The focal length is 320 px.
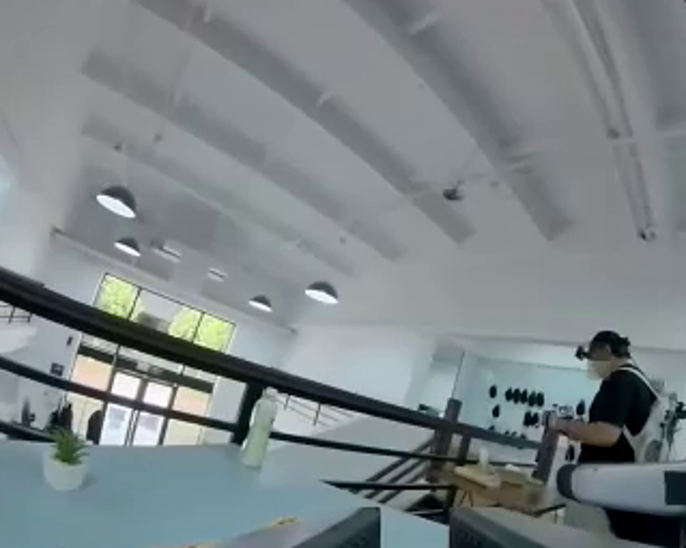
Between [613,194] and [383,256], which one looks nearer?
[613,194]

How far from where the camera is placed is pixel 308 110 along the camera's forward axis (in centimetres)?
358.1

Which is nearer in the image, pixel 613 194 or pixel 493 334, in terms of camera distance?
pixel 613 194

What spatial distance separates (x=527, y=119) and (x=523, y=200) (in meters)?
0.945

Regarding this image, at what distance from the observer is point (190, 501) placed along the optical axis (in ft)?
1.547

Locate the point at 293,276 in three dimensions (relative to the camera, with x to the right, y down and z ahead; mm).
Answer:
(-1058, 34, 7143)

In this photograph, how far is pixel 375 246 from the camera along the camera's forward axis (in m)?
5.410

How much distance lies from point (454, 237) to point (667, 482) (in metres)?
4.733

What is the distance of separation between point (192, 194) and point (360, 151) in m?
3.132

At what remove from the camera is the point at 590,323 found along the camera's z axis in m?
2.798

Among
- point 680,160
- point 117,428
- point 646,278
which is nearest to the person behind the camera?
point 680,160

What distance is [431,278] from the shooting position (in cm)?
498.8

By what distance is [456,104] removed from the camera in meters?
2.719

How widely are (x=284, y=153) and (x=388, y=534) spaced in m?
4.626

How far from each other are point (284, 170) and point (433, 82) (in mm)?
2701

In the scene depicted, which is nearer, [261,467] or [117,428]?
[261,467]

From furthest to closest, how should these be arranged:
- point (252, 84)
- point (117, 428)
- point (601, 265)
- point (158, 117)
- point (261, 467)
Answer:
point (117, 428) → point (158, 117) → point (252, 84) → point (601, 265) → point (261, 467)

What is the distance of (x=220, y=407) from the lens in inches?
249.17

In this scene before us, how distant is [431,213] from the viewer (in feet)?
14.191

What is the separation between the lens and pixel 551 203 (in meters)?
3.309

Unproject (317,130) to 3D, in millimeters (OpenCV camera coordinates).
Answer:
(-340, -1718, 3934)

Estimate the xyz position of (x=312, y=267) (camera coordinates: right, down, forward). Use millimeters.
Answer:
(-617, -139, 6840)

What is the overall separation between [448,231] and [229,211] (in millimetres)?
3564
